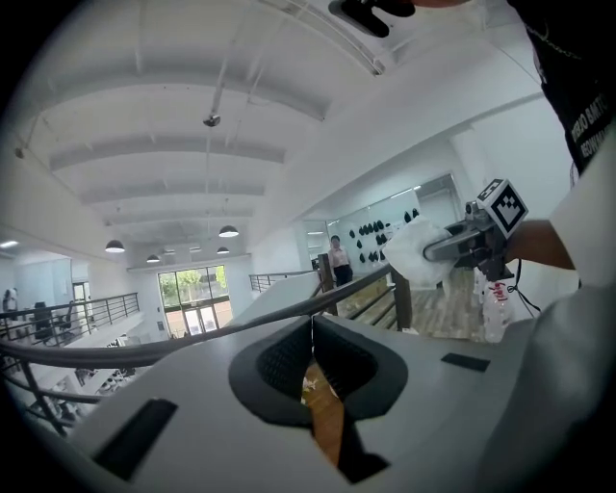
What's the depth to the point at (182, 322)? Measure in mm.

Estimated at 4935 mm.

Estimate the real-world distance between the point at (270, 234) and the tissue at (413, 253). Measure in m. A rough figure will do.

Best guess: 4.43 m.

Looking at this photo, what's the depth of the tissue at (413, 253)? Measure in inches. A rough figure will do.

Roughly 9 in from the viewpoint.

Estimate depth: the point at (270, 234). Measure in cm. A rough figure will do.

Depth: 442 cm.

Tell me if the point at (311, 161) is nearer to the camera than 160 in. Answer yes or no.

Yes.

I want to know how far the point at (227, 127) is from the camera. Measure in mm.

Looks like 1933 mm.

